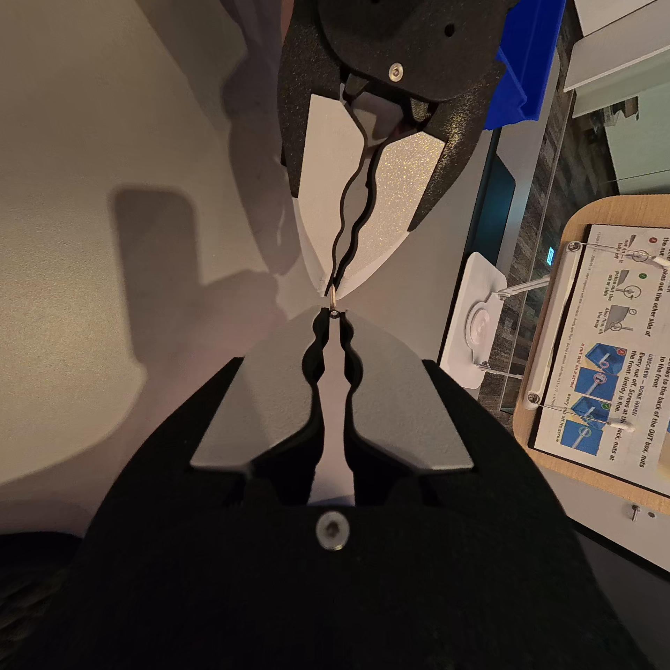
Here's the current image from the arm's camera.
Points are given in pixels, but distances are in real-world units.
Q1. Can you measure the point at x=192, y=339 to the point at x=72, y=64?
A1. 17.8 centimetres

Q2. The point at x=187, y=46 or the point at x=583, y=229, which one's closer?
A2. the point at x=187, y=46

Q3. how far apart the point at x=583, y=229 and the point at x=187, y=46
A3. 44.8 centimetres

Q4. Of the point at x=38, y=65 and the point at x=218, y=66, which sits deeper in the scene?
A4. the point at x=218, y=66

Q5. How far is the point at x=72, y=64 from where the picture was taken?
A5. 16.5 centimetres

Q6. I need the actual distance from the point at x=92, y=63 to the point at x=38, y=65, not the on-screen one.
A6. 2.7 centimetres

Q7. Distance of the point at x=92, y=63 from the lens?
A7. 17.0 centimetres

